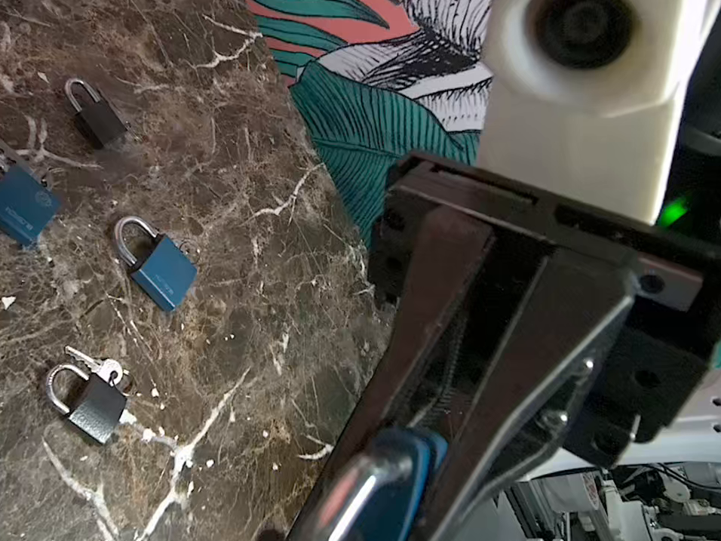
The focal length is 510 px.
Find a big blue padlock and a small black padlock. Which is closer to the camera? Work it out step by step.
Big blue padlock: pixel (18, 207), depth: about 30.7 cm
Small black padlock: pixel (99, 121), depth: about 38.4 cm
Depths: 30.7 < 38.4
Closer: big blue padlock
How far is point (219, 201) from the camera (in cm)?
48.4
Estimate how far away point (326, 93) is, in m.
0.733
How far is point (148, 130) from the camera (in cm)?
43.7
